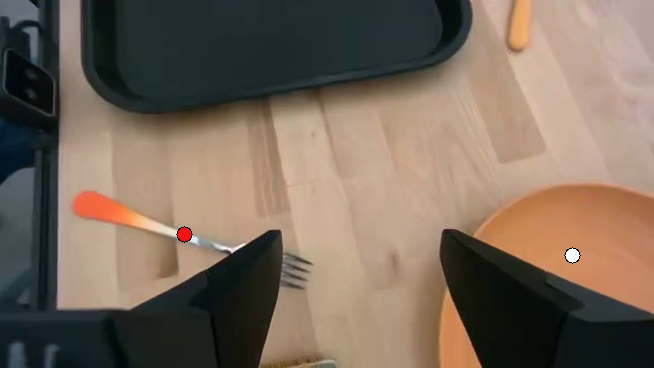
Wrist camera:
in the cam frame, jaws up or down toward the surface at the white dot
down
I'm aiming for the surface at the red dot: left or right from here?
left
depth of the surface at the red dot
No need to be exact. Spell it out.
twenty-six centimetres
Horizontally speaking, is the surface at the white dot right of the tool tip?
yes
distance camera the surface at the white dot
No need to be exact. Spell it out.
twenty-seven centimetres
